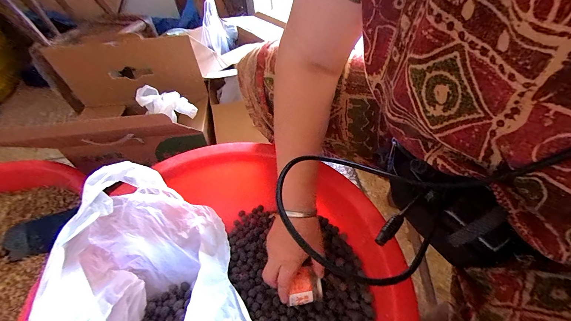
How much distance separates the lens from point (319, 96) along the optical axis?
1.201ft

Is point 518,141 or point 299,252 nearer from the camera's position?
point 518,141

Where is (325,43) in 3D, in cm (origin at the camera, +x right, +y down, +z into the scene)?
(4.7, -13.8, 31.7)

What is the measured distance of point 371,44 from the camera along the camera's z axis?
273 mm

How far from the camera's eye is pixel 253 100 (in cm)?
46.2

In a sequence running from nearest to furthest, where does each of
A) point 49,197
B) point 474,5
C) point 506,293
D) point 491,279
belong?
1. point 474,5
2. point 506,293
3. point 491,279
4. point 49,197

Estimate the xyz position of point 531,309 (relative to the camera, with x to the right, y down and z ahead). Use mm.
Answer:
(206, 125, 225)

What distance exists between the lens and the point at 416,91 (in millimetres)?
238

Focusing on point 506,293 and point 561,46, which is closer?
point 561,46

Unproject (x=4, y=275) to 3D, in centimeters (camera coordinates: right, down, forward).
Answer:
(-54.8, 22.4, 52.3)

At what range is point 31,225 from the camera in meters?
0.580

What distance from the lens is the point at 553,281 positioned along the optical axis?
0.765 ft

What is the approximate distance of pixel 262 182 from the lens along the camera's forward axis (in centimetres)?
55.8

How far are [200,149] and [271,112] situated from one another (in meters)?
0.175

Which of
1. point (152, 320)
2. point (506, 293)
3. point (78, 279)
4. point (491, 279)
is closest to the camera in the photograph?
point (506, 293)

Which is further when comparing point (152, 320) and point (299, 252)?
point (152, 320)

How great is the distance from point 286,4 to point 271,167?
163.5 centimetres

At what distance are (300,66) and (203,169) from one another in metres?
0.295

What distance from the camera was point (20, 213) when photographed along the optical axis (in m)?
0.617

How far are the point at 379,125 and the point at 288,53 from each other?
19.5cm

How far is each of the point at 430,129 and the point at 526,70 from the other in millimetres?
93

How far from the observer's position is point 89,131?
0.521 m

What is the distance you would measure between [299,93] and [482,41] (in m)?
0.204
